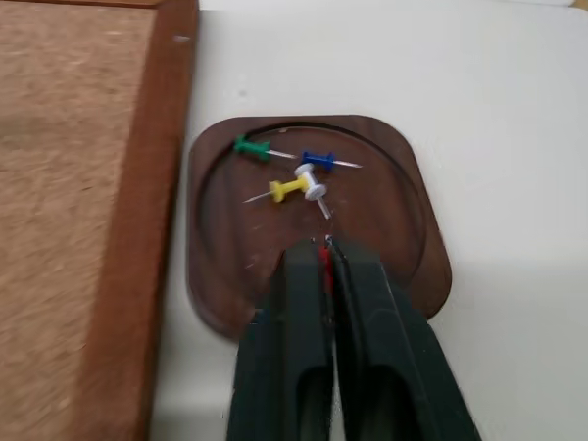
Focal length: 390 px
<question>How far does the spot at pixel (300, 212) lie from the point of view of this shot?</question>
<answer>14.1 centimeters.</answer>
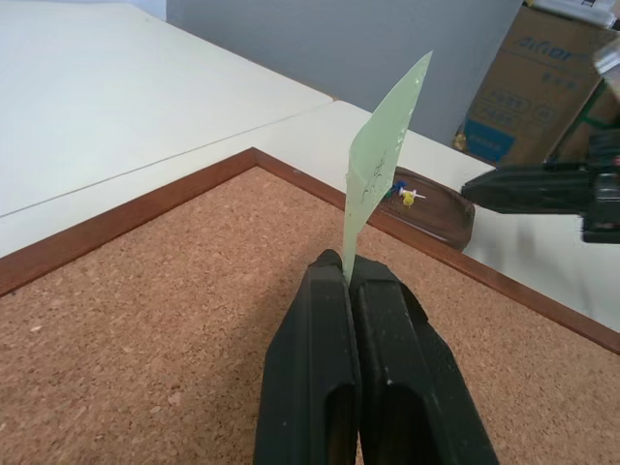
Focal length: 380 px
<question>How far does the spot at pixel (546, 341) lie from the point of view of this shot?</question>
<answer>20.3 centimeters.</answer>
